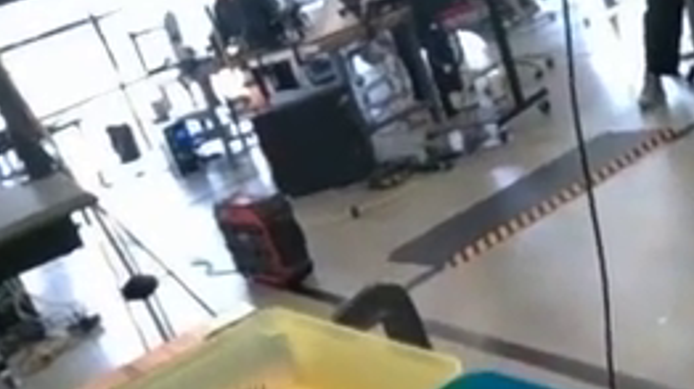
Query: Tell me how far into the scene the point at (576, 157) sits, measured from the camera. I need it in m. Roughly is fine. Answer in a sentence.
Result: It's roughly 3.8m from the lens.
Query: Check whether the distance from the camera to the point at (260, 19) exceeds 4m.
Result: yes
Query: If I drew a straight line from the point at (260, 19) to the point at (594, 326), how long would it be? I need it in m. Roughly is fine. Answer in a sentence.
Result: That's roughly 3.2m.
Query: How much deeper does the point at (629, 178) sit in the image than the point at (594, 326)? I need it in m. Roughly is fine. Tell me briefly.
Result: 1.1m farther.
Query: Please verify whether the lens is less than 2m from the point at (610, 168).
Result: no
